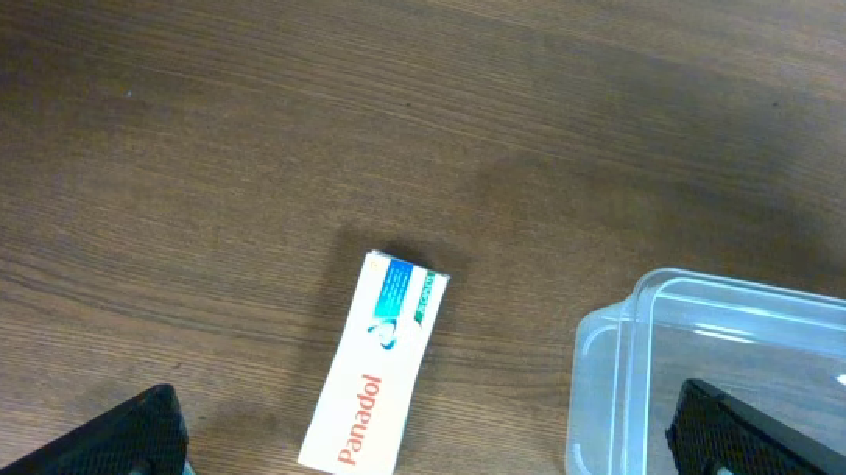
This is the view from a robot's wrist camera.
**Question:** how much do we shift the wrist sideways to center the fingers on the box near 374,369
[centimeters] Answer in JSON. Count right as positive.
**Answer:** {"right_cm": -3.2}

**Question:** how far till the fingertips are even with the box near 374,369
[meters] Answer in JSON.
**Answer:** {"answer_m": 0.147}

